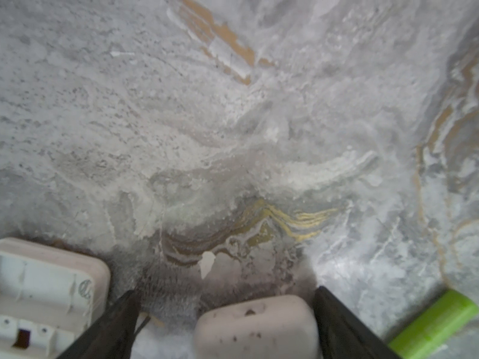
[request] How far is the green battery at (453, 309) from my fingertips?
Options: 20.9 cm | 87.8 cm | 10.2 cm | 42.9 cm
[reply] 10.2 cm
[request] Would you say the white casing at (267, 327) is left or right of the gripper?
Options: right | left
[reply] right
